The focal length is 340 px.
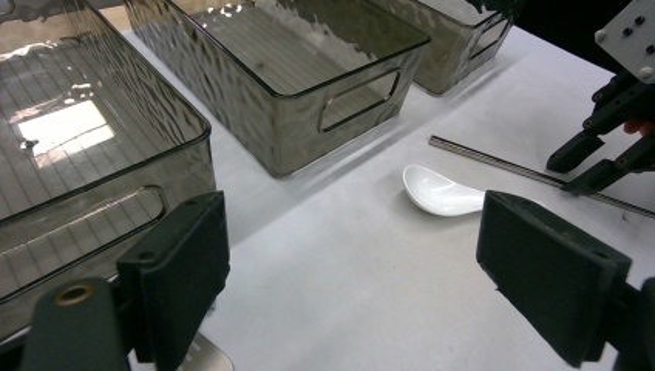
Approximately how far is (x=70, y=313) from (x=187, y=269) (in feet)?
0.070

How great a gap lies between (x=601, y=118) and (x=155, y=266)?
0.335m

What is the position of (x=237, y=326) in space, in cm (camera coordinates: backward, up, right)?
(-18.4, -7.8, -5.0)

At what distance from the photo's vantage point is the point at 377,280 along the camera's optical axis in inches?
8.41

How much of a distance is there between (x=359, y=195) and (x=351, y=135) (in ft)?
0.187

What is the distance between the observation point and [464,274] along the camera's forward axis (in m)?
0.225

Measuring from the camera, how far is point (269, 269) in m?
0.208

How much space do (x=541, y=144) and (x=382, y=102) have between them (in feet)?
0.571

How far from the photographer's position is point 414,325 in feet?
0.652

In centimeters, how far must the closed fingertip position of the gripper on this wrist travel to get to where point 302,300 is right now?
10.8

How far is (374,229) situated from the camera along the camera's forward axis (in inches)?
9.34

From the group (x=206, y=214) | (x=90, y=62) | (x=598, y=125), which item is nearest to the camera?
(x=206, y=214)

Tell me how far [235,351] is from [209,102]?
193mm

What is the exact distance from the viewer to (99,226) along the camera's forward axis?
8.16 inches

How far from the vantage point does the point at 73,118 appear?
0.847ft

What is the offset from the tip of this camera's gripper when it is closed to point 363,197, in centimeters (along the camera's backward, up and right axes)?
(-14.1, -0.1, 1.8)

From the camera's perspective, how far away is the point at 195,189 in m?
0.190

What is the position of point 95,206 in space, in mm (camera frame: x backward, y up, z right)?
(-146, -9, -102)

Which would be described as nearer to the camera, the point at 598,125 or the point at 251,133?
the point at 251,133

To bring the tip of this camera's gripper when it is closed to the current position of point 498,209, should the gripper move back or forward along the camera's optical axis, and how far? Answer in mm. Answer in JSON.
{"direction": "back", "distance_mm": 26}

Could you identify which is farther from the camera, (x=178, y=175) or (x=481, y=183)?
(x=481, y=183)

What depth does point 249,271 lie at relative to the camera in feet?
0.674

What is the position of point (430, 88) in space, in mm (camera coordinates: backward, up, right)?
(-351, 102, 108)

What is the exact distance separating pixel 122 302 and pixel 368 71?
0.206 metres

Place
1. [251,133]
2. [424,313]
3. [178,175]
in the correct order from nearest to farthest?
[178,175] < [424,313] < [251,133]

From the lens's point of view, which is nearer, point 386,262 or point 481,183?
point 386,262

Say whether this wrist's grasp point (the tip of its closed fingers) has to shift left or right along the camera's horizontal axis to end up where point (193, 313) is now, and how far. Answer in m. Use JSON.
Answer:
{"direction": "left", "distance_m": 0.040}
